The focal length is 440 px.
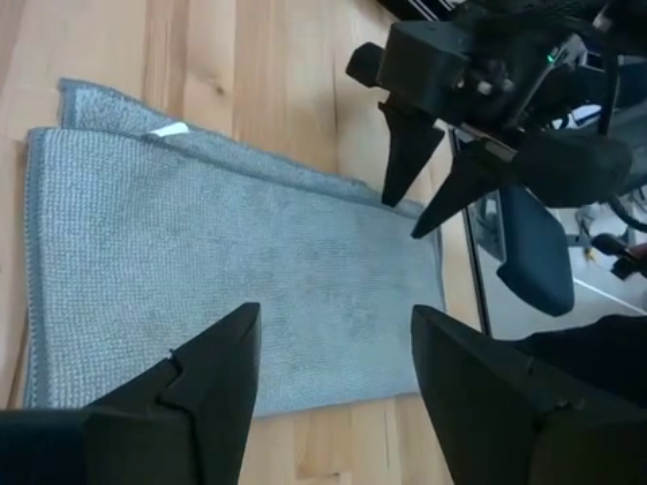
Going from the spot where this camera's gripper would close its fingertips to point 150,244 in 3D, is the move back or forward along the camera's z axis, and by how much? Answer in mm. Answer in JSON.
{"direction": "forward", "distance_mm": 86}

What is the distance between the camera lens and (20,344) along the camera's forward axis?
0.494 feet

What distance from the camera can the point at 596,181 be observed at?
22.4cm

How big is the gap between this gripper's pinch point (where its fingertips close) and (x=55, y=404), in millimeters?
116

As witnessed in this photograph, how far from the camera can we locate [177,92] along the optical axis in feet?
0.766

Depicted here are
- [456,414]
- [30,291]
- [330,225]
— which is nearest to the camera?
[456,414]

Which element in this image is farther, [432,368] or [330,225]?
[330,225]

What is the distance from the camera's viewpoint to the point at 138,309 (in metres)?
0.184

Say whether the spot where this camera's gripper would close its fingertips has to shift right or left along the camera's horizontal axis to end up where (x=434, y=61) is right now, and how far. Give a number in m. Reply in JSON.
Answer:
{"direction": "right", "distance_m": 0.050}

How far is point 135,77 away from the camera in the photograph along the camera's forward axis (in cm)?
21.7

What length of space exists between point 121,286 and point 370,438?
17.6cm

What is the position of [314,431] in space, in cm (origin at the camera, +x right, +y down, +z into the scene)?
(-0.5, 10.4, 23.9)

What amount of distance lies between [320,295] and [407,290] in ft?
0.327

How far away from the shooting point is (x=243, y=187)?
0.806 ft

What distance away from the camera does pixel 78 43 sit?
0.199 m

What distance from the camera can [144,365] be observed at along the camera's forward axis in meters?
0.179

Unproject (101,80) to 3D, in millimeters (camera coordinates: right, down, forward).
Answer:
(-107, -78, 203)

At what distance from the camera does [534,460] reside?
6.2cm

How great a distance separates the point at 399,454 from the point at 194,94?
0.839 ft

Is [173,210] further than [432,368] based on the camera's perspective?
Yes

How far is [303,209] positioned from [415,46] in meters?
0.112

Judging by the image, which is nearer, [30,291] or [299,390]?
[30,291]

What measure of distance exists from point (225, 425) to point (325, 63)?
323 millimetres

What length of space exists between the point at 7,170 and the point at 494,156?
0.802 feet

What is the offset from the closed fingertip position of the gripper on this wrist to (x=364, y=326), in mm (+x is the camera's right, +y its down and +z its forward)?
(23, 36, 182)

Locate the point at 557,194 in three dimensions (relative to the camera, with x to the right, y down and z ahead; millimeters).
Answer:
(120, -25, 231)

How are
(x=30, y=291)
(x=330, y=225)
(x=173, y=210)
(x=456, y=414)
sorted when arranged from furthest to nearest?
(x=330, y=225)
(x=173, y=210)
(x=30, y=291)
(x=456, y=414)
